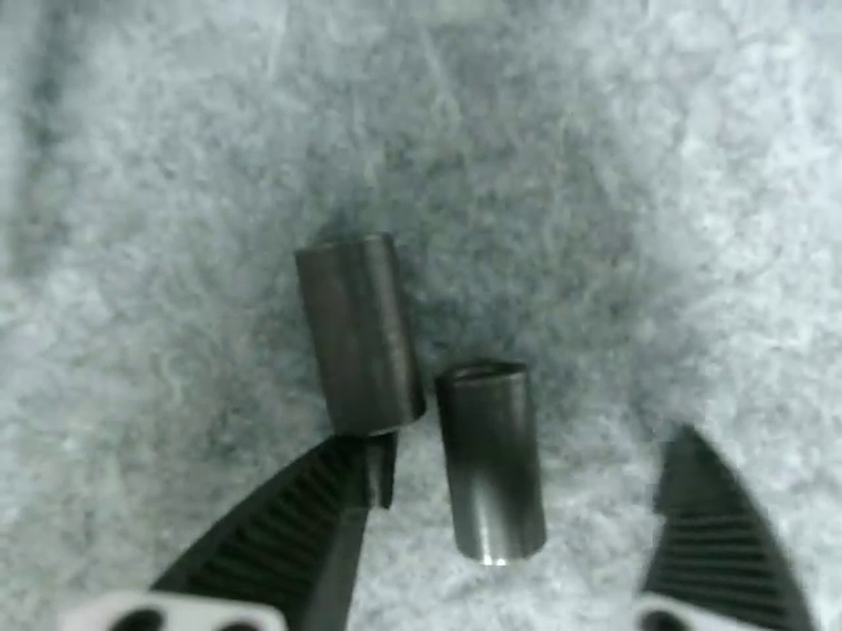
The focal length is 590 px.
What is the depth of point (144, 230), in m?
0.105
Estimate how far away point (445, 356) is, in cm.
11.3
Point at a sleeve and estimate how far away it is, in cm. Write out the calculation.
Location: (490, 454)
Edge pixels: (480, 360), (503, 564)
Size in the image = sqrt((503 - 480)^2 + (564 - 360)^2) = 205 px
Actual size ≈ 3.6 cm
Depth = focal length * actual size / size in the image = 590 * 3.6 / 205 = 10.4 cm
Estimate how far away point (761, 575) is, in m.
0.083
